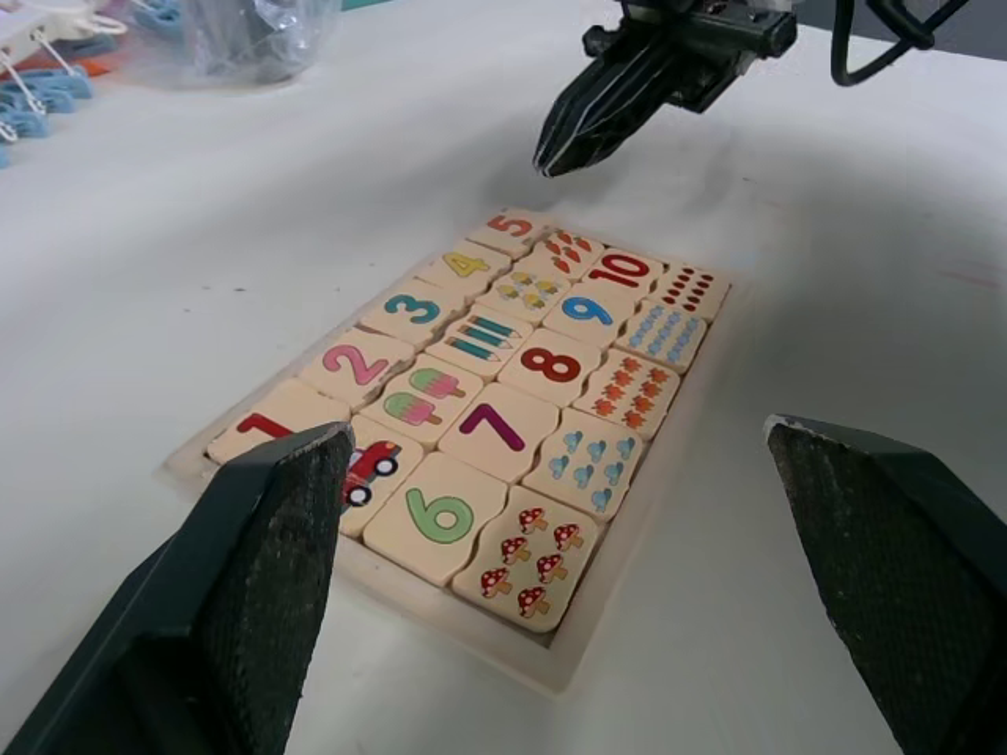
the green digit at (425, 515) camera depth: 16.8 cm.
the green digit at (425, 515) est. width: 1.7 cm.
